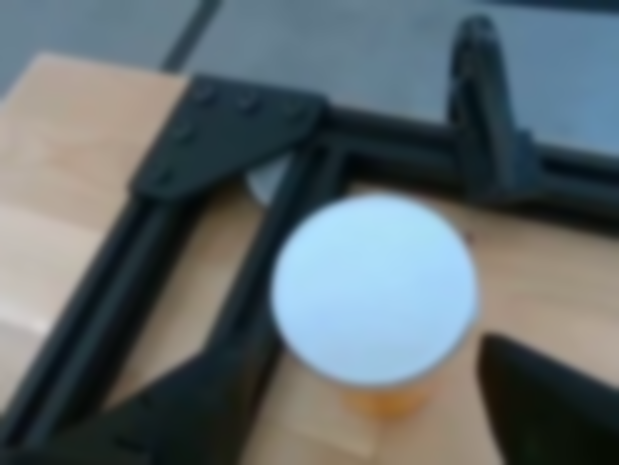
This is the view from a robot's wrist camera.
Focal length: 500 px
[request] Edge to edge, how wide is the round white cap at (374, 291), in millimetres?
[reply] 45 millimetres.
